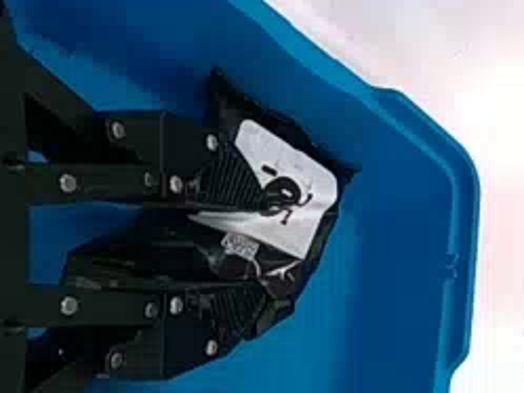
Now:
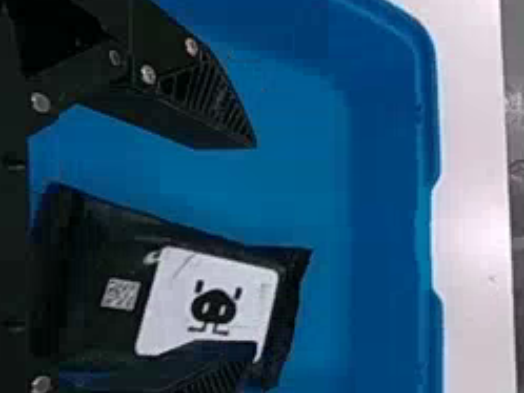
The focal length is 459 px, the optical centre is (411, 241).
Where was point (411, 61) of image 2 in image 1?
[448, 196]
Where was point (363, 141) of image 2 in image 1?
[366, 284]
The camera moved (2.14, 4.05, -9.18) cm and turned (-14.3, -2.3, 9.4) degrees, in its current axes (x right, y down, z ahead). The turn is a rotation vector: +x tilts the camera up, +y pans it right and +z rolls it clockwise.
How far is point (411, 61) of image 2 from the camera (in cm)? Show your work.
In image 1: (448, 196)
Lens distortion: small
With the camera's turn undone = (448, 196) rotated by (14.3, 2.3, -9.4) degrees = (451, 67)
Disparity in x = 451 − 411 = 40 px
Pixels from centre = 451 − 411 = 40 px
Depth = (focal length × move right − pixels from centre × move ahead) / disparity = (459 × 2.14 − 40 × (-9.18)) / 40 = (982.26 − (-367.2)) / 40 = 1349.46 / 40 = 33.7 cm
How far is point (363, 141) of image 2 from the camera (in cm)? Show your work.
In image 1: (366, 284)
Lens distortion: small
With the camera's turn undone = (366, 284) rotated by (14.3, 2.3, -9.4) degrees = (383, 175)
Disparity in y = 175 − 141 = 34 px
Pixels from centre = 175 − 241 = -66 px
Depth = (focal length × move down − pixels from centre × move ahead) / disparity = (459 × 4.05 − (-66) × (-9.18)) / 34 = (1858.95 − 605.88) / 34 = 1253.07 / 34 = 36.9 cm
